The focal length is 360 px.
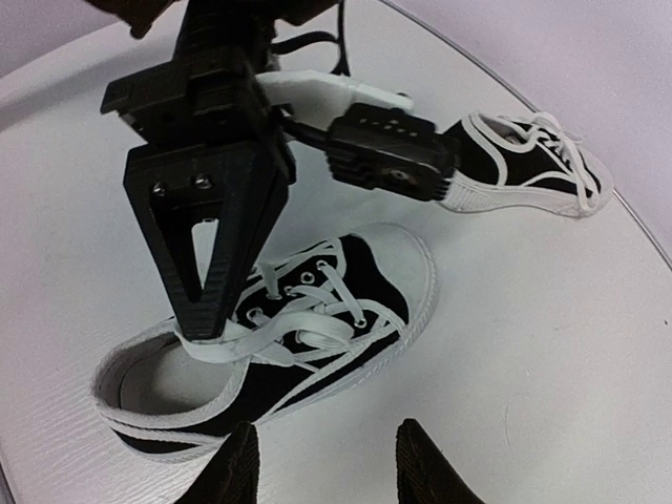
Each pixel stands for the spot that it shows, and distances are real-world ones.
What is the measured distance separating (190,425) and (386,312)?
13.3 cm

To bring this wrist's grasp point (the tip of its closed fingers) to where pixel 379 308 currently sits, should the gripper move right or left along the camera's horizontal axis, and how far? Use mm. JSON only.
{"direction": "right", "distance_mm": 30}

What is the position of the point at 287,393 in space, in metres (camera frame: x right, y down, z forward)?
(-0.022, 0.076, 0.186)

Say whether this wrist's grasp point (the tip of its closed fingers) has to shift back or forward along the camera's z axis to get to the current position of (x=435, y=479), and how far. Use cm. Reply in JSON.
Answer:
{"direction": "back", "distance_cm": 3.1}

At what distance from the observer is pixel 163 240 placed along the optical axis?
141 millimetres

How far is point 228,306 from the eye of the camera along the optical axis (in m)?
0.140

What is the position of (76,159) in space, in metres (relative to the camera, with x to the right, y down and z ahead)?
(-0.269, -0.100, 0.313)

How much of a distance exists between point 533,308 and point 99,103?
52.2 centimetres

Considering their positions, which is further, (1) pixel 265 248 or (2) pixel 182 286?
(1) pixel 265 248

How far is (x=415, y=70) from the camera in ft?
1.424

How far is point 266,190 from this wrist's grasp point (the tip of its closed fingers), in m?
0.098

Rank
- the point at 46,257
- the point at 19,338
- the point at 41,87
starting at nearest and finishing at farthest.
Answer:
the point at 19,338 < the point at 46,257 < the point at 41,87

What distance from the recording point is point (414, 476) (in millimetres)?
72

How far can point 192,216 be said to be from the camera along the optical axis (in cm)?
16.6

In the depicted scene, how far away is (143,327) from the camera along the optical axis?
0.798 feet

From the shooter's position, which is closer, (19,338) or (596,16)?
(19,338)

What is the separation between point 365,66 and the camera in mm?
426

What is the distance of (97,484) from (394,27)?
26.26 inches

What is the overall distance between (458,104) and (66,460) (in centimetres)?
53.7

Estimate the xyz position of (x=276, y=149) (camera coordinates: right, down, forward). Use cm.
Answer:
(-2.3, -4.6, 15.8)

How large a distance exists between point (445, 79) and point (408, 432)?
0.470 meters

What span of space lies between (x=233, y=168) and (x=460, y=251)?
8.94 inches

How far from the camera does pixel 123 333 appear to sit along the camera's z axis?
0.783 ft

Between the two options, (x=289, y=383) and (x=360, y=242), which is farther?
(x=360, y=242)

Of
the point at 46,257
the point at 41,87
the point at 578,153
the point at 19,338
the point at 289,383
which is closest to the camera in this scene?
the point at 289,383

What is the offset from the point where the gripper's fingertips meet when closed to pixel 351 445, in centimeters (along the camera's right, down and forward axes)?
(1.3, 7.8, 12.6)

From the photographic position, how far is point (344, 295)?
0.719 feet
